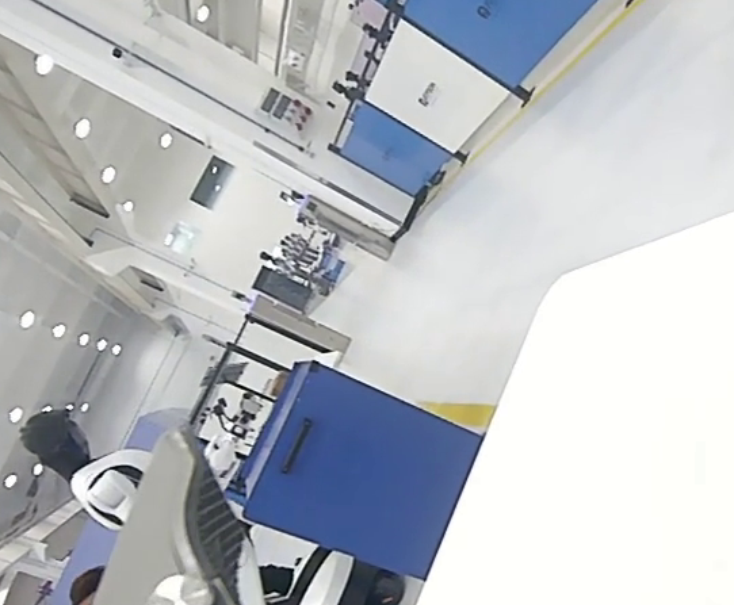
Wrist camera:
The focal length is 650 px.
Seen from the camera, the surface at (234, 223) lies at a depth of 21.7 feet.
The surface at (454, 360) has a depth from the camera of 11.4 feet.
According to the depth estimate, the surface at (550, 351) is 2.5 feet from the camera.
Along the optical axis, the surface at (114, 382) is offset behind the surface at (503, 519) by 19.7 feet.
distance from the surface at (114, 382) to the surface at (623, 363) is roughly 21.7 feet
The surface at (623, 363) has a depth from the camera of 2.0 feet.
